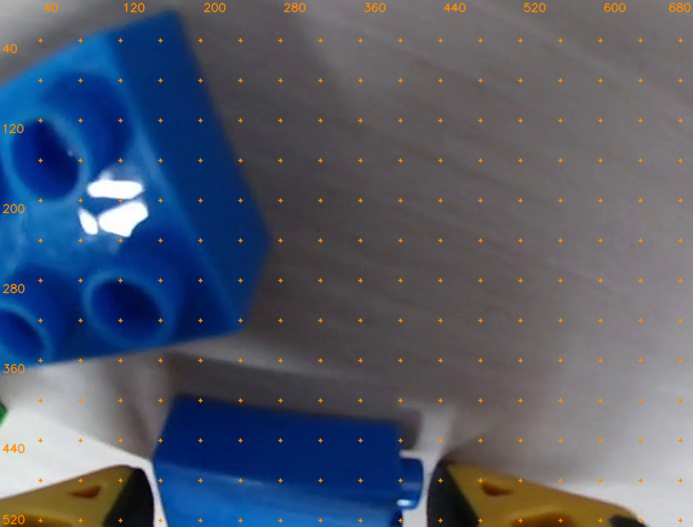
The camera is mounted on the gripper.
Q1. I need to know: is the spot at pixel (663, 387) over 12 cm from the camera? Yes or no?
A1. no

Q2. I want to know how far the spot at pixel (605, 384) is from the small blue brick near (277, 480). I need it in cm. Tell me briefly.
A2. ~5.5 cm

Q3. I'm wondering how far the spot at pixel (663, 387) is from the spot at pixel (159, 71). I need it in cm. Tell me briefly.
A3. Around 9.4 cm, point to point.

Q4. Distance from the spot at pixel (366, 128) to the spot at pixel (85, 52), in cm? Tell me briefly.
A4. About 3.3 cm apart.

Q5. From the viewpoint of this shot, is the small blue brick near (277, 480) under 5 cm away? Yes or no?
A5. no

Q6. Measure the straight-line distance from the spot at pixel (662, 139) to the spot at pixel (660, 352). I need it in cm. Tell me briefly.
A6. I get 3.8 cm.

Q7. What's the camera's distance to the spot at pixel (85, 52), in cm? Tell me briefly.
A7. I'd say 3.7 cm.

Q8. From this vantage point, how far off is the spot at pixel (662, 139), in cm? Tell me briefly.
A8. I'd say 5.8 cm.

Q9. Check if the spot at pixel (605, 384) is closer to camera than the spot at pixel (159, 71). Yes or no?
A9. no

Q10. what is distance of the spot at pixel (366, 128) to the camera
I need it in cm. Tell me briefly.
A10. I'd estimate 6.0 cm.

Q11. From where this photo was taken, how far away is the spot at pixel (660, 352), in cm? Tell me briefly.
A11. 7.7 cm, roughly.

